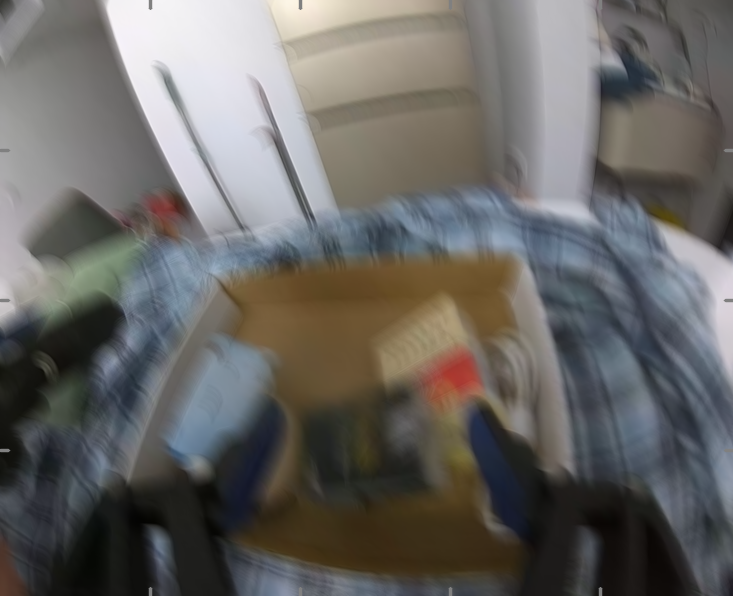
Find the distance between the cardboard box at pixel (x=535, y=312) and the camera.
16.2 cm
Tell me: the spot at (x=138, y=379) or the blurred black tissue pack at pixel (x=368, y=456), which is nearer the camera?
the blurred black tissue pack at pixel (x=368, y=456)
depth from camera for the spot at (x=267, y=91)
118.3 cm
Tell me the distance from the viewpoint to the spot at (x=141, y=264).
34.3 cm
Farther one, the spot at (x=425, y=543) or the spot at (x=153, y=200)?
the spot at (x=153, y=200)
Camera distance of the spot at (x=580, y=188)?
103.8 cm
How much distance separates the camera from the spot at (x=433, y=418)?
13.7 cm
